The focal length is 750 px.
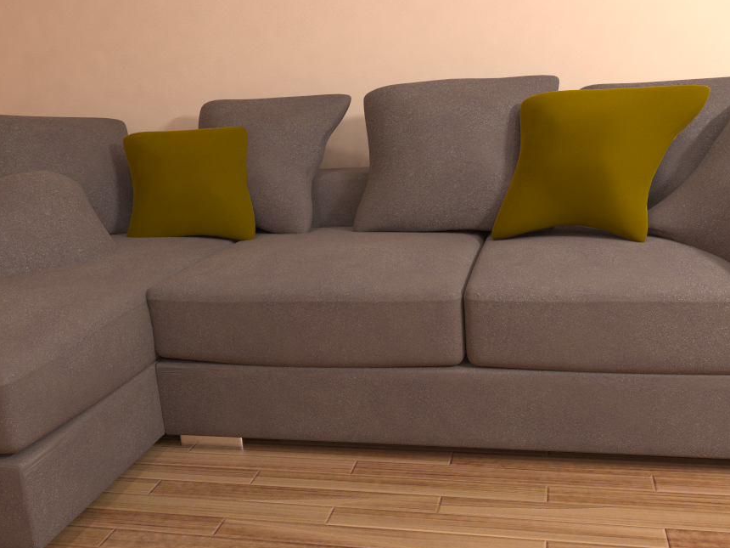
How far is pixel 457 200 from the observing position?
2.76m

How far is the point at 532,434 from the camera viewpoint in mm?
2178

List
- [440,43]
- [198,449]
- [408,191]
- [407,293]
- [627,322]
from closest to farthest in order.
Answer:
1. [627,322]
2. [407,293]
3. [198,449]
4. [408,191]
5. [440,43]

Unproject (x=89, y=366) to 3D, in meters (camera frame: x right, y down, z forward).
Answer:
(-0.75, 0.25, 2.07)

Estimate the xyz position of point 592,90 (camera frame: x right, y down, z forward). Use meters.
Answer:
(0.79, -0.64, 2.61)

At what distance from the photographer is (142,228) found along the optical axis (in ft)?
10.0

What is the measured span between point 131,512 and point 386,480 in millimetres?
730

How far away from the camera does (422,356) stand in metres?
2.19

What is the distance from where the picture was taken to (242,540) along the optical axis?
1.96 meters

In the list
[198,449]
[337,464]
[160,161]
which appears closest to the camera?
[337,464]

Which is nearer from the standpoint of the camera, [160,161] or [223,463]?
[223,463]

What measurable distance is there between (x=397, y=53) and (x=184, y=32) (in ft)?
3.44

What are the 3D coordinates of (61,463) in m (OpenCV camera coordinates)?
(-0.79, 0.49, 1.97)

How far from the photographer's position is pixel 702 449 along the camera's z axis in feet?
6.79

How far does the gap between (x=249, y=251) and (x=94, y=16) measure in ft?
5.93

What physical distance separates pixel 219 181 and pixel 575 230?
140cm

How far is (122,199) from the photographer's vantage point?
3281 mm

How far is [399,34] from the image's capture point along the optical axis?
133 inches

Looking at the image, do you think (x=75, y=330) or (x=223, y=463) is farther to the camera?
(x=223, y=463)

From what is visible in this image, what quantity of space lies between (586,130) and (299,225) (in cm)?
118

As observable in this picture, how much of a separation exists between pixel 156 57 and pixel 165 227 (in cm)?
111

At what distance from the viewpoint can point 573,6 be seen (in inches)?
125

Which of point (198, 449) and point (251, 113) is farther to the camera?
point (251, 113)
